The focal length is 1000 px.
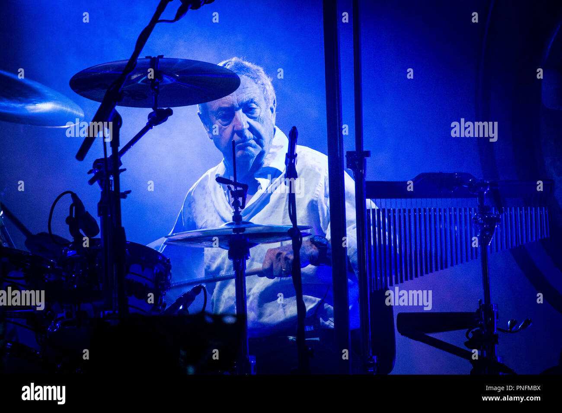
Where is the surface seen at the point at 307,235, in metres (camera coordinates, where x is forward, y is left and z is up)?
(5.40, -0.14, -0.16)

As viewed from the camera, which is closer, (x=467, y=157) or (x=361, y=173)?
(x=361, y=173)

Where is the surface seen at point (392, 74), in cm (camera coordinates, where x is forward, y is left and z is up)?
(710, -79, 93)

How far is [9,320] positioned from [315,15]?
9.65 feet

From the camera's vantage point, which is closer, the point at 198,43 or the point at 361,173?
the point at 361,173

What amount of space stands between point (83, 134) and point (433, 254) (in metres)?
2.73

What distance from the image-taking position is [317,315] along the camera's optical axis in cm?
632

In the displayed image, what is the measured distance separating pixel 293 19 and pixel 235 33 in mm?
419

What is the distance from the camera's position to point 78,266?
16.0 ft

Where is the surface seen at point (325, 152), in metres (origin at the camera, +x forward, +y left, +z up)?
(6.73, -0.30, 0.36)

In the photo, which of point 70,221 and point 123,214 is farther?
point 123,214

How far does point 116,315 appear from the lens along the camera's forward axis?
4.01m

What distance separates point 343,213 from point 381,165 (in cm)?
178

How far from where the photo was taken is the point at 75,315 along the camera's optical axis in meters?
5.05

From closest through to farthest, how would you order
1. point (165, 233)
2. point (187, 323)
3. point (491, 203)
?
1. point (187, 323)
2. point (491, 203)
3. point (165, 233)

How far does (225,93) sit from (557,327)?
122 inches

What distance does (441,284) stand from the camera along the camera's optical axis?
696 cm

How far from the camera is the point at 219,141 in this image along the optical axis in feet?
22.1

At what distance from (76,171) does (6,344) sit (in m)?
2.25

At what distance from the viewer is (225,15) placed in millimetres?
6941

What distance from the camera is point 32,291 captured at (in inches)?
207

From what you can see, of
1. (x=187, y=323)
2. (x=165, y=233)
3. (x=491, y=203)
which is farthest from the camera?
(x=165, y=233)

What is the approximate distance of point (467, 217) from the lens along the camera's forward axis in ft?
18.2
